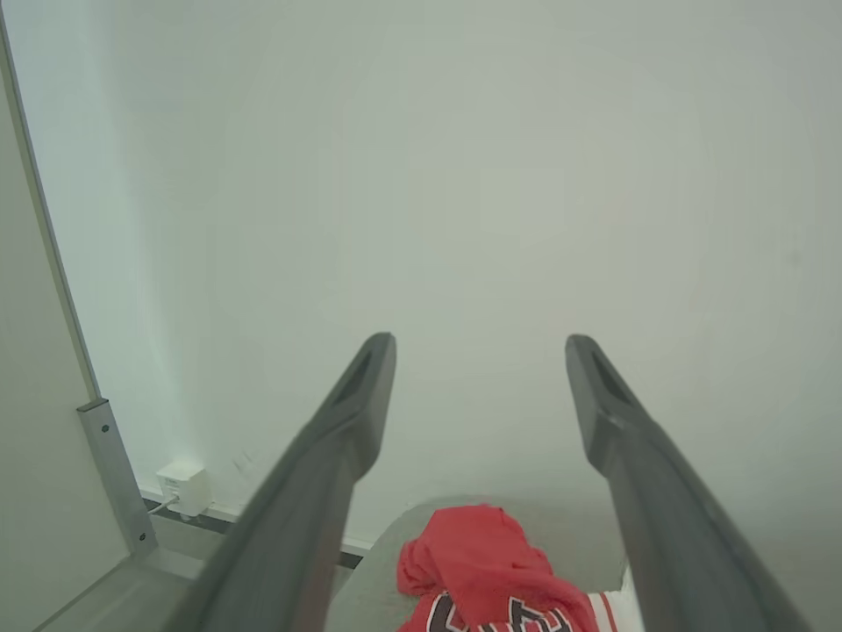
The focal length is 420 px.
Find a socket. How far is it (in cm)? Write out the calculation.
Pixel: (186, 491)
Edge pixels: (177, 460), (193, 517)
Size in pixels = √((193 - 177)² + (517 - 460)²) = 59 px
Physical size ≈ 12.1 cm
Distance from the camera = focal length × physical size / size in pixels = 420 × 12.1 / 59 = 86.1 cm
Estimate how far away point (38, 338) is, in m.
0.61
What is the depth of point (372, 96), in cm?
56.4
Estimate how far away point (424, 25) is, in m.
0.52
